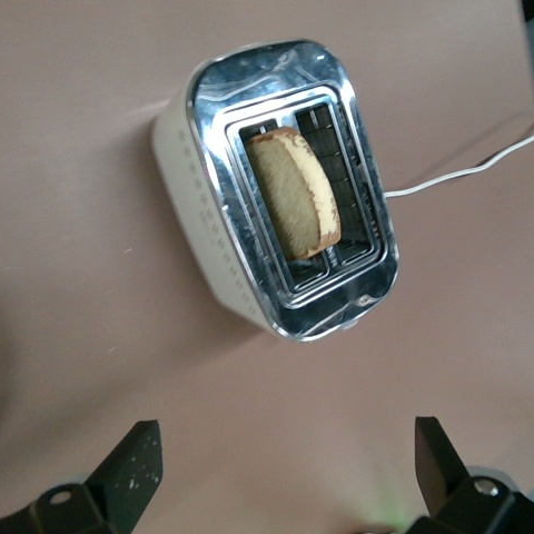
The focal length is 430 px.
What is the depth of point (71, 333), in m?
0.44
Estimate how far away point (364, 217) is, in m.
0.40
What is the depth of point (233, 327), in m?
0.53
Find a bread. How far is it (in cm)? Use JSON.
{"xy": [296, 207], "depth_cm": 33.9}
